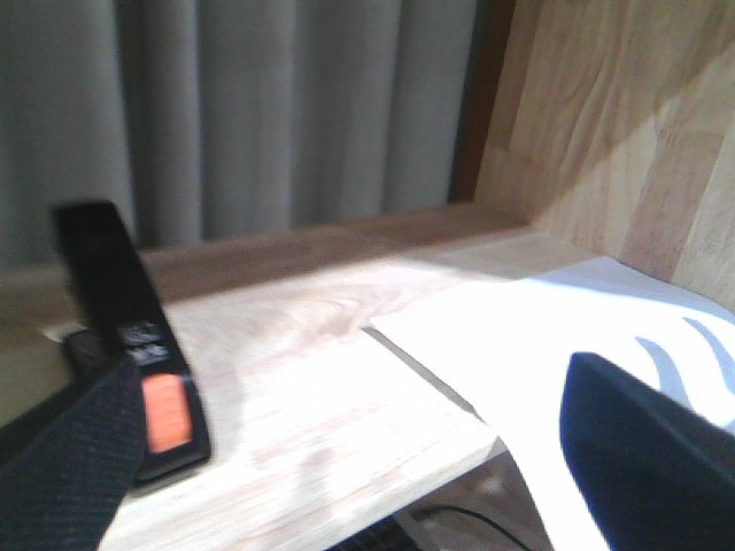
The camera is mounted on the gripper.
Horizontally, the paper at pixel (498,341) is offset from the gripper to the right.
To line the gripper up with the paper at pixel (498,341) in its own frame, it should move 103 millimeters to the right and 128 millimeters down.
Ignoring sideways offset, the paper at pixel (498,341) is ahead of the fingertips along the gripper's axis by 232 millimeters.
